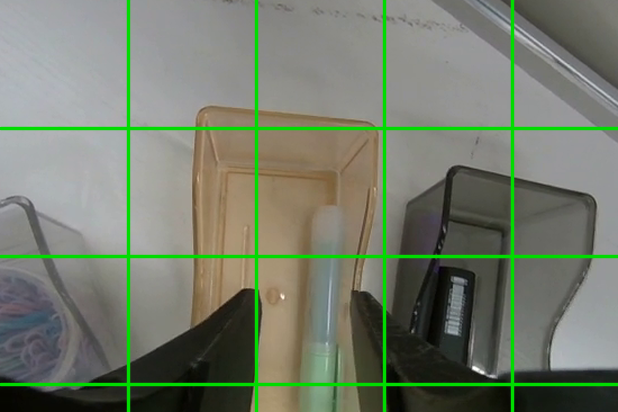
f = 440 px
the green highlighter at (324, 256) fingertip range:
0.103 metres
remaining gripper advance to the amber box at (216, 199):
0.095 metres
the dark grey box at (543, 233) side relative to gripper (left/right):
right
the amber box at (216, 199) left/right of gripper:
left
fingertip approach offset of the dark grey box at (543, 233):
0.078 metres
